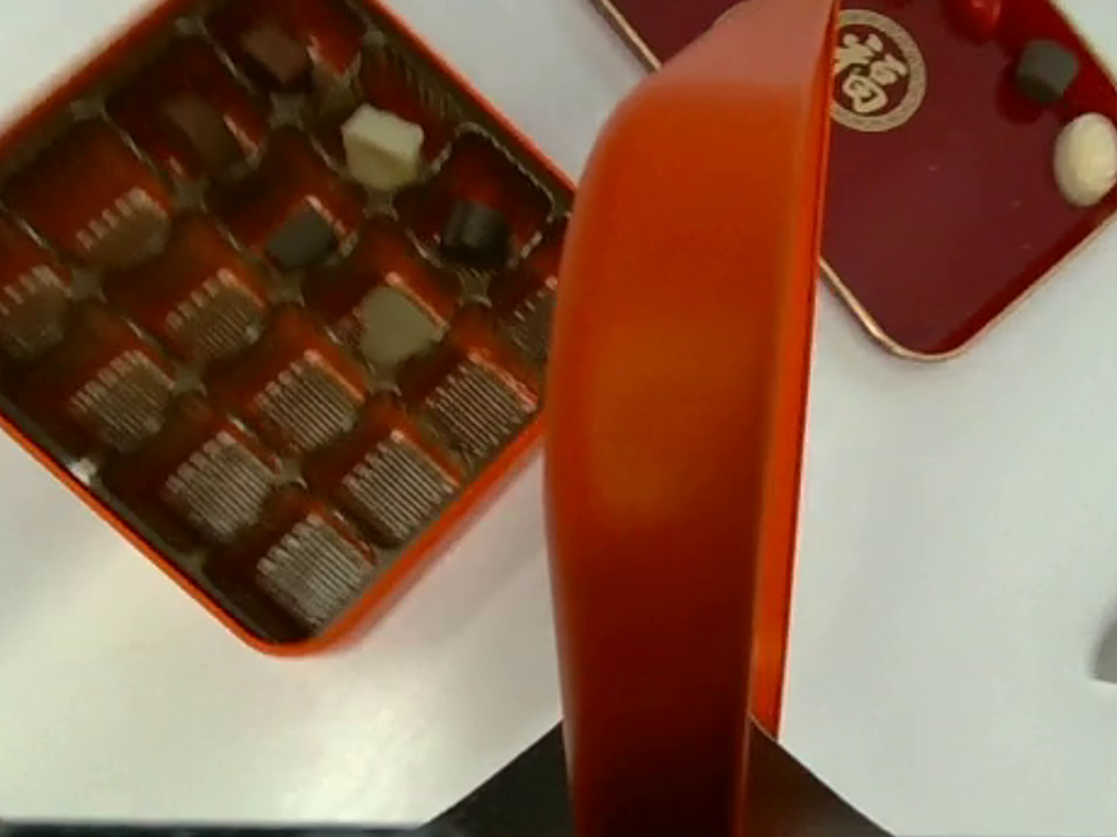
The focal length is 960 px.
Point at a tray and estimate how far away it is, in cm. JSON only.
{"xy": [103, 278], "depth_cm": 32.3}
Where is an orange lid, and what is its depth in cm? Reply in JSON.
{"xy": [692, 244], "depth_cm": 5.5}
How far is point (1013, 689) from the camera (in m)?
0.391
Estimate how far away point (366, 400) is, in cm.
34.7
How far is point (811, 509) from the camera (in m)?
0.384
